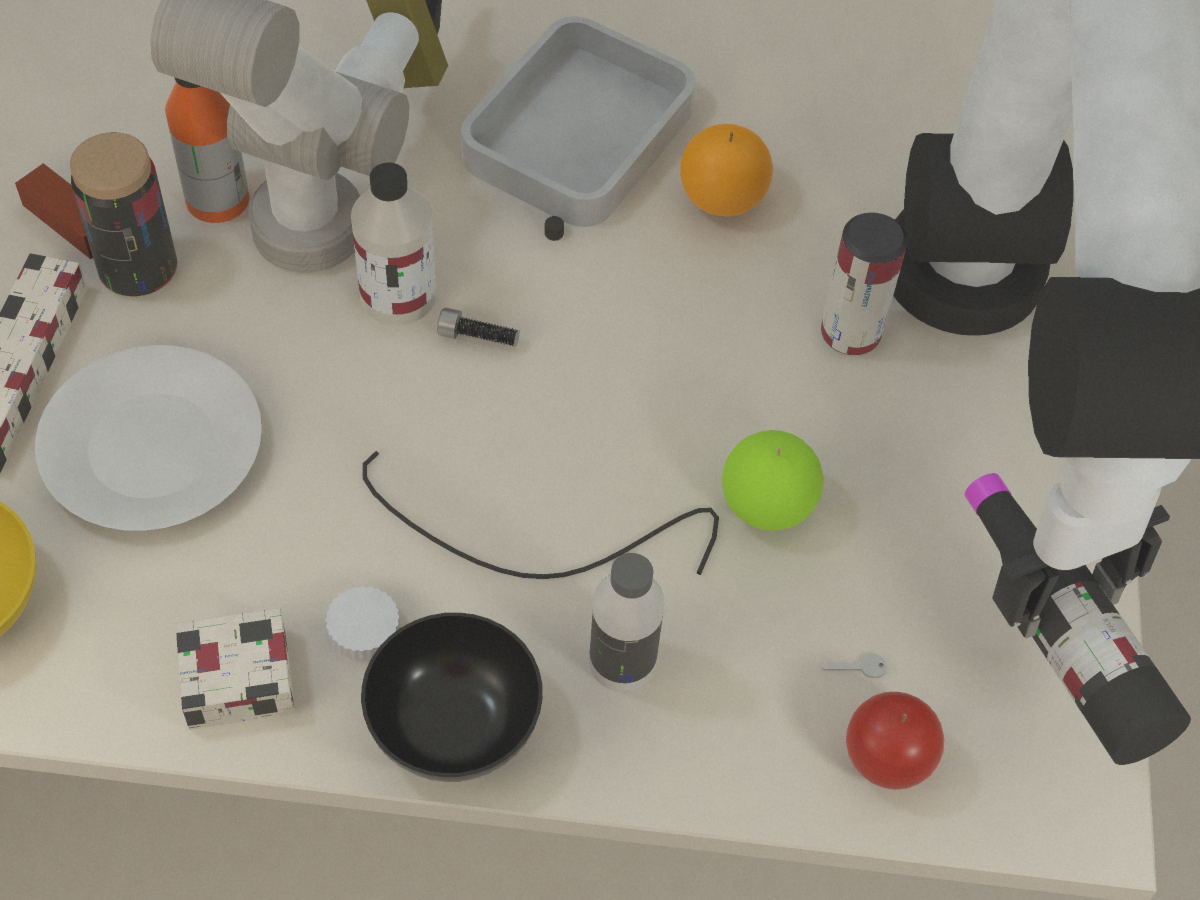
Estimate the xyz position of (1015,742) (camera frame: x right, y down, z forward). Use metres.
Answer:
(0.316, 0.222, 1.405)

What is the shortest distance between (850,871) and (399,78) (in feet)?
3.619

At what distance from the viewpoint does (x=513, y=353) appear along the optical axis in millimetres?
1586

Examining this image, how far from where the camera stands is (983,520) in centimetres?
137.2

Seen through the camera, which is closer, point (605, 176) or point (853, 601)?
point (853, 601)

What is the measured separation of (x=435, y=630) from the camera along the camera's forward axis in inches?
54.96

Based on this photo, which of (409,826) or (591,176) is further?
(409,826)

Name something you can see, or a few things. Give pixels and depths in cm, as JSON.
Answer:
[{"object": "key", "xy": [865, 665], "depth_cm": 143.2}]

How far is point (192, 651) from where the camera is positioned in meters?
1.378

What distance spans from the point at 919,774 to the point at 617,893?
87.8 centimetres

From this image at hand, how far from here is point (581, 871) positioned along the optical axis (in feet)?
7.082

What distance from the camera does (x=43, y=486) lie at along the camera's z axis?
1.495m

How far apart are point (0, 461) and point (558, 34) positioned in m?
0.656

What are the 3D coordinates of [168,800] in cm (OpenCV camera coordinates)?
(-51.0, 41.4, 218.6)

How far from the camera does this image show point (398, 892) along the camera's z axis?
2.136m

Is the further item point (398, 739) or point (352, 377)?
point (352, 377)

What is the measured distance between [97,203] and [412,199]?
10.02 inches

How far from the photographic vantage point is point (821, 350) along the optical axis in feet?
5.251
